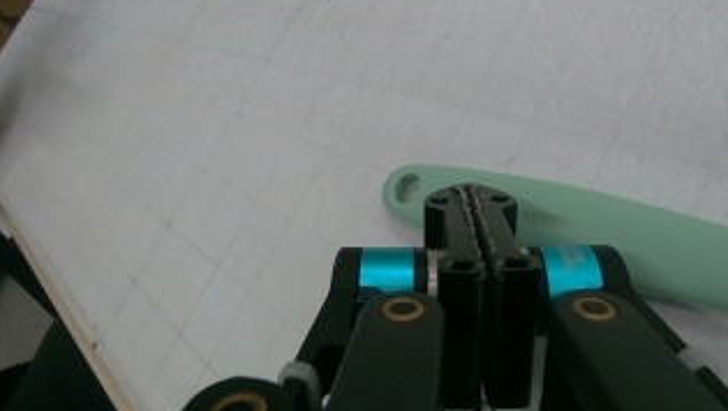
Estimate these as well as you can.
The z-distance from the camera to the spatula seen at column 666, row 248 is 2.9 in.
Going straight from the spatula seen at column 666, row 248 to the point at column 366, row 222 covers 3.0 in.
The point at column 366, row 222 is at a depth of 5.2 in.
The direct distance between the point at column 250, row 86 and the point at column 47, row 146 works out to 6.9 in.
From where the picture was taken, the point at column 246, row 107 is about 7.5 in away.
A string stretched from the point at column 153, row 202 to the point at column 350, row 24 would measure 4.0 in.
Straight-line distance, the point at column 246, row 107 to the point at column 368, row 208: 3.2 in.
